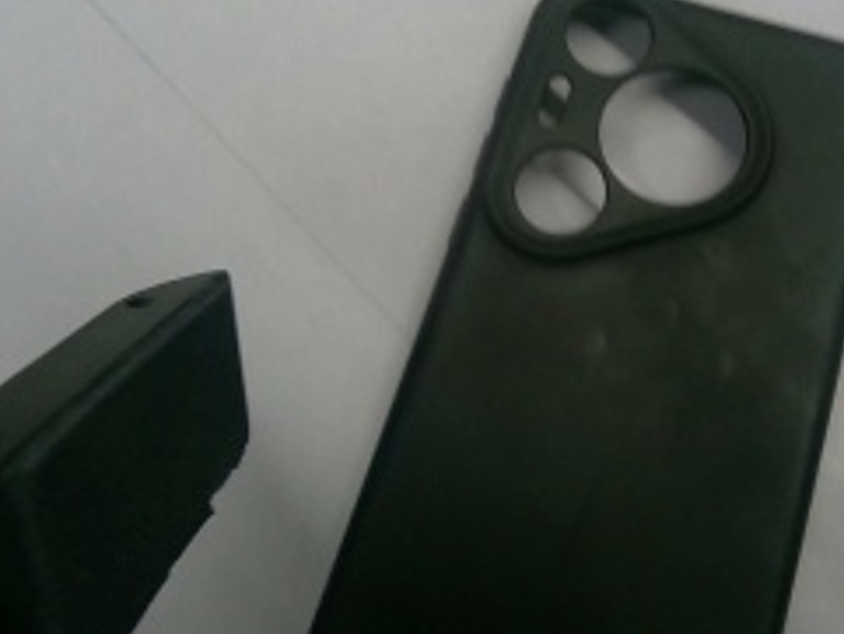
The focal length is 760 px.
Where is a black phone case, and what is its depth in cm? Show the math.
Location: (572, 548)
Edge pixels: (427, 319), (820, 435)
Size in pixels = sqrt((820 - 427)^2 + (435 - 319)^2) = 410 px
True size: about 7.6 cm
Distance = focal length * true size / size in pixels = 760 * 7.6 / 410 = 14.1 cm
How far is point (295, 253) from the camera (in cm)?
15.8
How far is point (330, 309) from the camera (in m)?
0.15
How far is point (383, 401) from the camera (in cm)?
15.0
